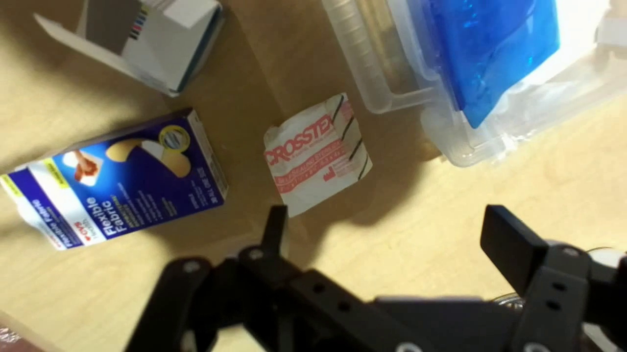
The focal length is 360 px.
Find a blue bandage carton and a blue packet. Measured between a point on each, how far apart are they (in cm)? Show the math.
Blue bandage carton: pixel (137, 181), depth ≈ 24.9 cm
Blue packet: pixel (495, 53), depth ≈ 24.0 cm
Gap across the image ≈ 25.8 cm
Depth gap = 24.9 - 24.0 = 0.9 cm
Straight-line distance = sqrt(gap across the image^2 + depth gap^2) = sqrt(25.8^2 + 0.9^2) = 25.8 cm
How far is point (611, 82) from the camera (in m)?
0.260
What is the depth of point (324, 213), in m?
0.322
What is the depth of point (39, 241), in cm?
29.1
